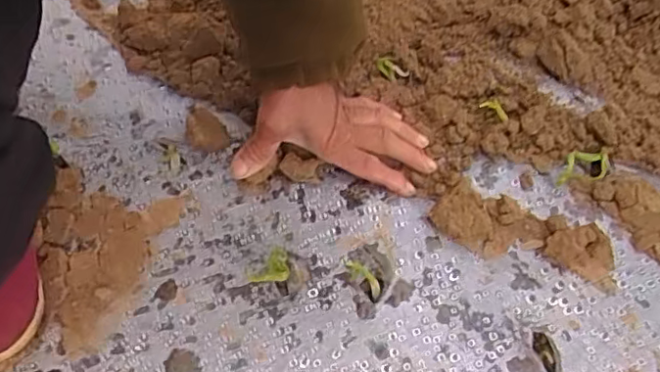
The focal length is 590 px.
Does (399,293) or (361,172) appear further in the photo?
(361,172)

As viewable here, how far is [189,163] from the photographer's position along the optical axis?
1.628 feet

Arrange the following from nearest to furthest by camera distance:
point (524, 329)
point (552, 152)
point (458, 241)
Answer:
point (524, 329)
point (458, 241)
point (552, 152)

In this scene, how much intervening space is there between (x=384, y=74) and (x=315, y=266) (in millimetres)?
209

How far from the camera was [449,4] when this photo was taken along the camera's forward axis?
0.609 m

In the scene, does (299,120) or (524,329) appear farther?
(299,120)

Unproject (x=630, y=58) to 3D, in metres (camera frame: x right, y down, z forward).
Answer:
(0.294, -0.125, 0.581)

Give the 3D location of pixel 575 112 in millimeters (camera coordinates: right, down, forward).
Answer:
(220, -66, 534)

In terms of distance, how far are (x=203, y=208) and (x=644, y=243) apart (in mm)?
341

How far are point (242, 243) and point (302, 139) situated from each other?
9.2cm

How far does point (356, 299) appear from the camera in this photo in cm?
42.0

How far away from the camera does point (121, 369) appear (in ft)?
1.339

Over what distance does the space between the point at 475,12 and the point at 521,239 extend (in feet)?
0.907

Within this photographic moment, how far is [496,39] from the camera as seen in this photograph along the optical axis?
22.55 inches

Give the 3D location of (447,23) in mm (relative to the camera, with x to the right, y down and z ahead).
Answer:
(118, -162, 594)

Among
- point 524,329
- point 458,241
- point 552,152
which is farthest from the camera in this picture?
point 552,152

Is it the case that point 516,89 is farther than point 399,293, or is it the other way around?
point 516,89

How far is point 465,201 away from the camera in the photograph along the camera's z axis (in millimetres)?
461

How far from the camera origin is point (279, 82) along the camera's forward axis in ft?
1.395

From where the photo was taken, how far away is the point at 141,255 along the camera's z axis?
0.461 metres

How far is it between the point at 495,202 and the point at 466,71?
0.141 metres

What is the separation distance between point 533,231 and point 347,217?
144 millimetres

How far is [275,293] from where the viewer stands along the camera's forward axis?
0.431 metres
